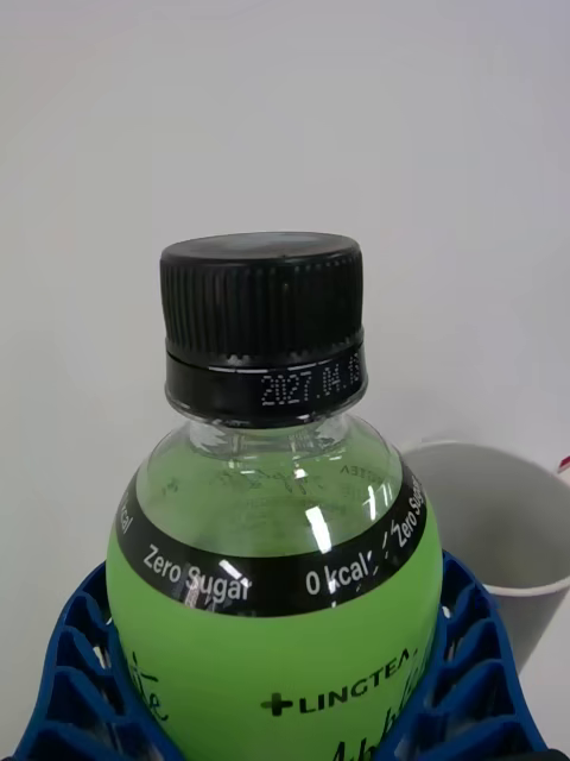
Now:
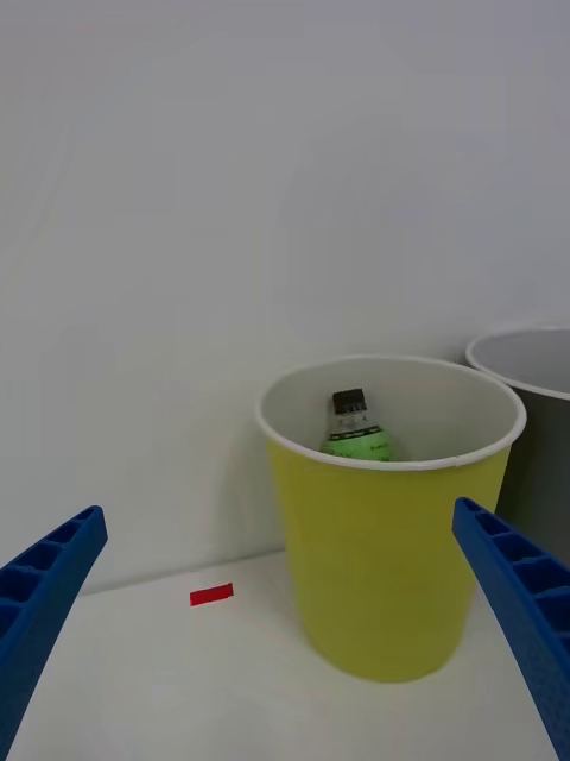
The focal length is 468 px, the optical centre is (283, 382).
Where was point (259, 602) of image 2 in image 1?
out of view
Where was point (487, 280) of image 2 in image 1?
[384, 419]
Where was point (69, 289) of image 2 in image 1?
out of view
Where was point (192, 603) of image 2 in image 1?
out of view
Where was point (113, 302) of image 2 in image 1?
out of view
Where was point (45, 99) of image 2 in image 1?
out of view
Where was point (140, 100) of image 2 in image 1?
out of view
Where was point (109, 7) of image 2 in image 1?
out of view
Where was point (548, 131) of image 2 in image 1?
[432, 276]
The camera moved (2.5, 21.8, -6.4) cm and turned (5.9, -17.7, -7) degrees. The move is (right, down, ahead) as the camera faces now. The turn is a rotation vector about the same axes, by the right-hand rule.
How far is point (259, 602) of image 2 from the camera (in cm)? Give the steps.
Same point in image 1: out of view, so can't triangulate
Estimated depth ≈ 48.0 cm
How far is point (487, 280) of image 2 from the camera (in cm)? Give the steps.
Same point in image 1: (384, 419)
Lens distortion: small
Without the rotation = (384, 419) rotated by (-5.9, 17.7, 7) degrees = (545, 500)
Shift in y = 500 - 280 = 220 px
Pixels from centre = 500 - 382 = 118 px
Depth = (focal length * move down - pixels from centre * move ahead) / shift = (468 * 21.8 - 118 * (-6.4)) / 220 = (10202.4 - (-755.2)) / 220 = 10957.6 / 220 = 49.8 cm
